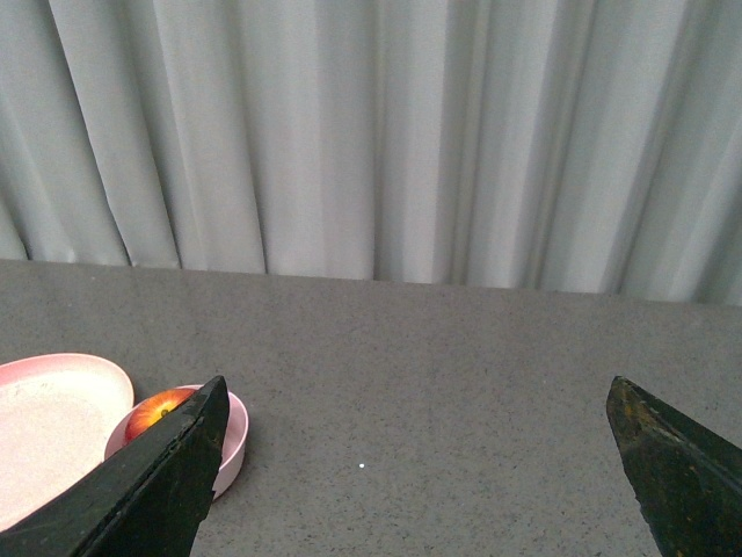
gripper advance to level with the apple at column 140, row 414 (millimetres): 228
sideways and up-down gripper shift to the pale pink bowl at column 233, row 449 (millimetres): 134 left, 271 down
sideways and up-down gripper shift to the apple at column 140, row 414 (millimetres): 221 left, 245 down
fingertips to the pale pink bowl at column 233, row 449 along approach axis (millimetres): 211
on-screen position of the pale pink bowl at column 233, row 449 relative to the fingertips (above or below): below
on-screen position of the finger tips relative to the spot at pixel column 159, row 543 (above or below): above
